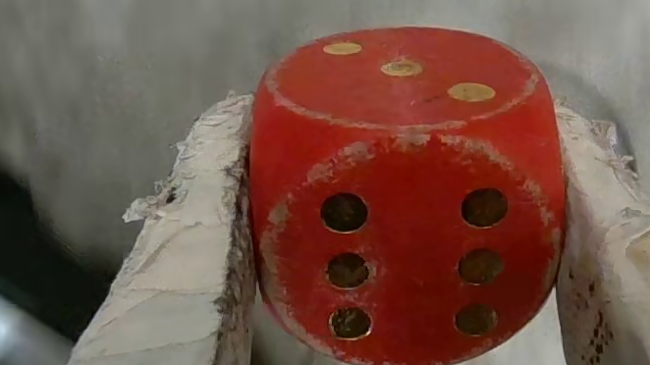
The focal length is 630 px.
How far away from the viewer does the surface at 94,31 sit? Use a full sentence.
The surface at 94,31 sits 52.0 centimetres from the camera.
distance camera the surface at 47,354
Use a full sentence.
The distance between the lens and the surface at 47,354 is 32.5 centimetres.
If I'm looking through this camera, how far away is the surface at 595,23? Use a full sentence.
The range from the camera to the surface at 595,23 is 49.6 centimetres.
What's the distance to the surface at 26,100 from the camera position? Use a full sentence.
From the viewpoint of this photo, the surface at 26,100 is 53.7 centimetres away.
